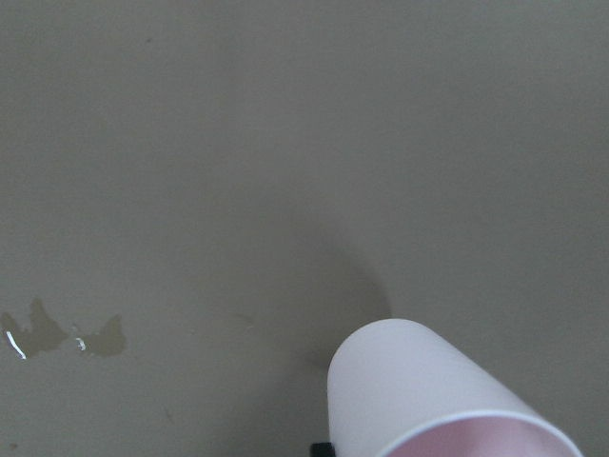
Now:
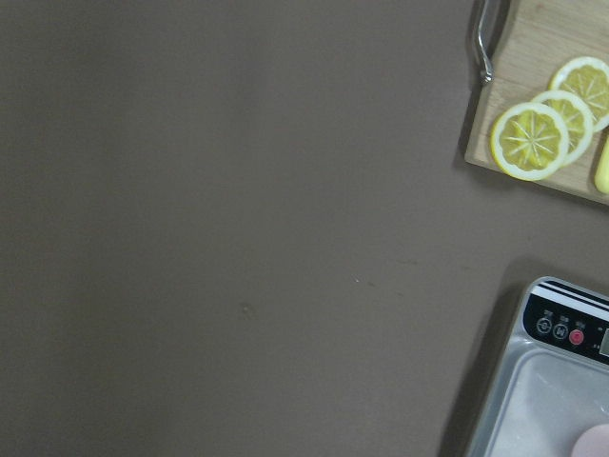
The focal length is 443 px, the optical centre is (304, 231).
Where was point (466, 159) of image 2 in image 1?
out of view
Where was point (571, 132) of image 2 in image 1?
out of view
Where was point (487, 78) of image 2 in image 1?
out of view
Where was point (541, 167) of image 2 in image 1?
out of view
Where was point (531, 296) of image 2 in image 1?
out of view
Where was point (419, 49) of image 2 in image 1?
out of view
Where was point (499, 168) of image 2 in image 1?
out of view
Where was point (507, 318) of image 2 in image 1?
out of view
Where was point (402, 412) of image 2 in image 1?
out of view
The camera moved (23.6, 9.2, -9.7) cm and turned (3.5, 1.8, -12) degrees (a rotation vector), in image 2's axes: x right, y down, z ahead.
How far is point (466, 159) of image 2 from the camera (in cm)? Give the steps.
In image 1: out of view, so can't triangulate
Depth by eye ~ 35.0 cm
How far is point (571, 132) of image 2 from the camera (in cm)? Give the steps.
In image 1: out of view, so can't triangulate
Depth by eye ~ 33.6 cm
